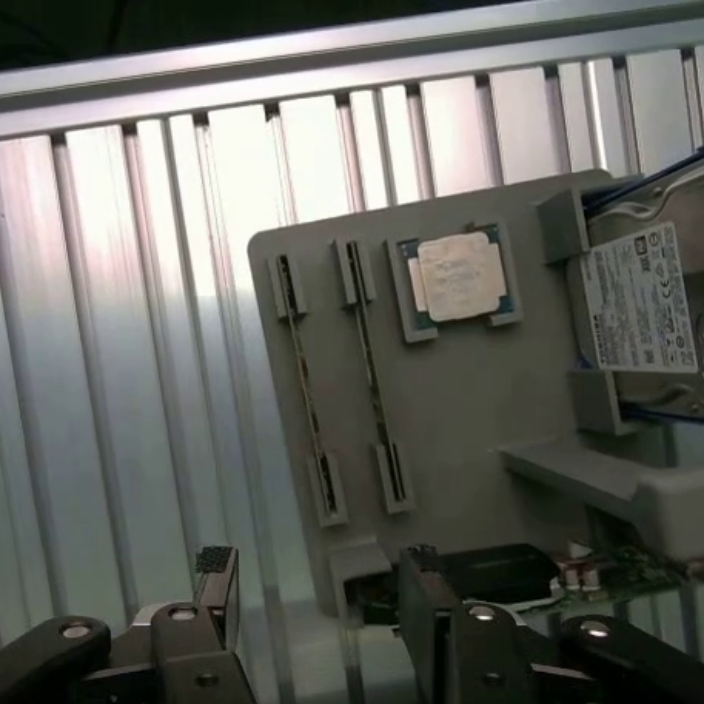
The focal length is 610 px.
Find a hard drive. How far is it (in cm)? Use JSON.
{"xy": [678, 281], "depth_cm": 24.0}
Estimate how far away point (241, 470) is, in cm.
33.8
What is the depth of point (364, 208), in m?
0.339
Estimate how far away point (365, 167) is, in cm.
33.9
